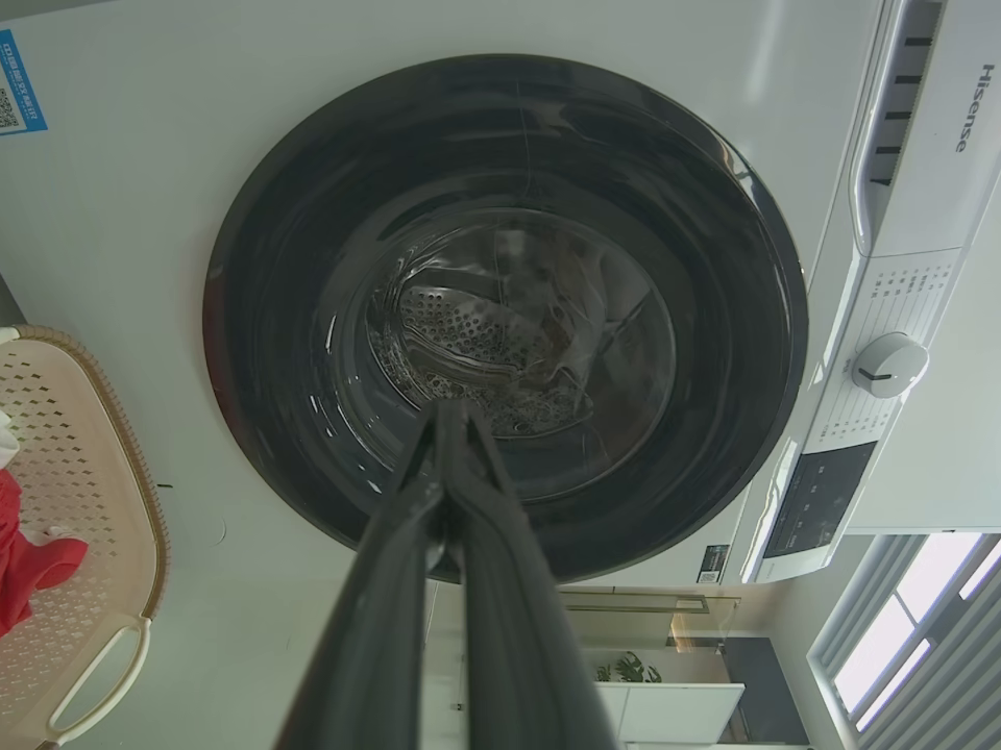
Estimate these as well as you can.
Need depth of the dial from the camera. Around 0.404 m.
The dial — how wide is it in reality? Maybe 0.050 m.
